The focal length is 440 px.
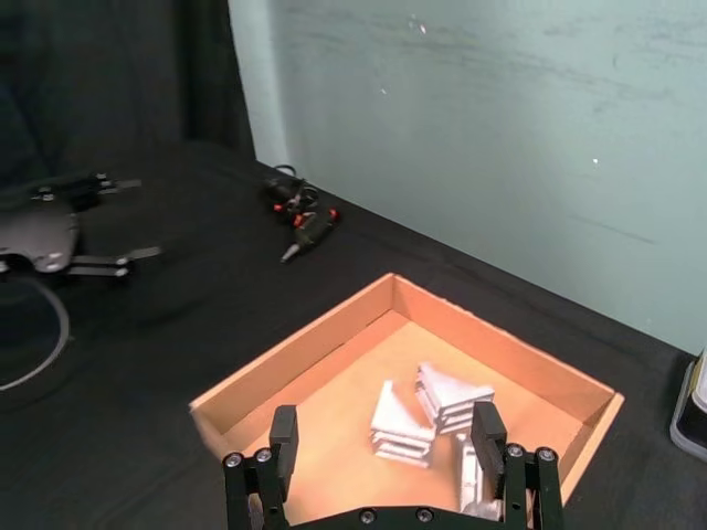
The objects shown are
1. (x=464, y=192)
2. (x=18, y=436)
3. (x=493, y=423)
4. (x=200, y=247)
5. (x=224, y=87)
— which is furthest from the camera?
(x=224, y=87)

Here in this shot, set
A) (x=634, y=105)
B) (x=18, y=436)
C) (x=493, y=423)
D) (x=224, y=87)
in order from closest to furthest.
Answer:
(x=493, y=423), (x=18, y=436), (x=634, y=105), (x=224, y=87)

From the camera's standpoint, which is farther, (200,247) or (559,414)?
(200,247)

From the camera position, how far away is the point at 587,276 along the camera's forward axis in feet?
2.23

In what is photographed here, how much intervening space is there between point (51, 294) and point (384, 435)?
0.889 feet

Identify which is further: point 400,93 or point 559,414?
point 400,93

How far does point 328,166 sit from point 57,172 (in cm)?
54.1

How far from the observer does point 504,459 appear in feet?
0.44

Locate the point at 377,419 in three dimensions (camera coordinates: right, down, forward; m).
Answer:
(0.015, 0.096, 0.272)

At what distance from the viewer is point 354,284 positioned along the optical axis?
17.49 inches

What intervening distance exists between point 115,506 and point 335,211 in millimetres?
371

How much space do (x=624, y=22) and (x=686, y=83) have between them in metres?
0.10

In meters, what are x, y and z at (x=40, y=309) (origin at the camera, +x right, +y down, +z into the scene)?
(-0.299, 0.042, 0.413)

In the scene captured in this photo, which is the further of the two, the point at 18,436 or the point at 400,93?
the point at 400,93

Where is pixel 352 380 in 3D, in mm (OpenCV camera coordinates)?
(0, 90, 341)

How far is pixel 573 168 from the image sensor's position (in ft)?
2.05

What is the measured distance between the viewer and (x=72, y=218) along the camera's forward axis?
32.2 cm

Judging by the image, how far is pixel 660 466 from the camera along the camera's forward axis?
283 mm

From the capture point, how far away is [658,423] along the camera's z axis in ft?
1.01

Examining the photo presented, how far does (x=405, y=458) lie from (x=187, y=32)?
0.86 m

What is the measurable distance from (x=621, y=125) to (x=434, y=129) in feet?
0.98

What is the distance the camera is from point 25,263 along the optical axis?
298 mm

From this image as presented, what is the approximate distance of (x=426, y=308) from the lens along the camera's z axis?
1.237 ft
